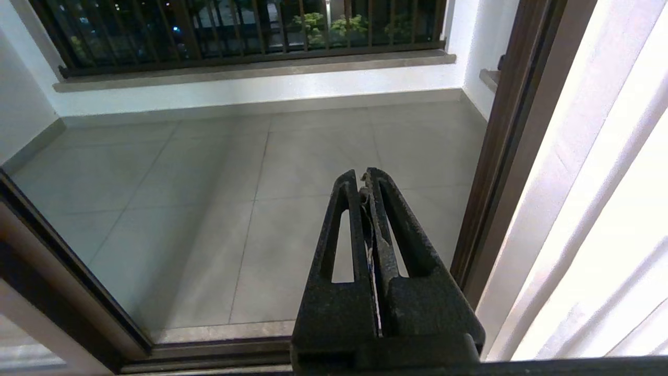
Prompt: the camera and pixel (526, 75) less than 20 cm apart? (Y/N)
Response: N

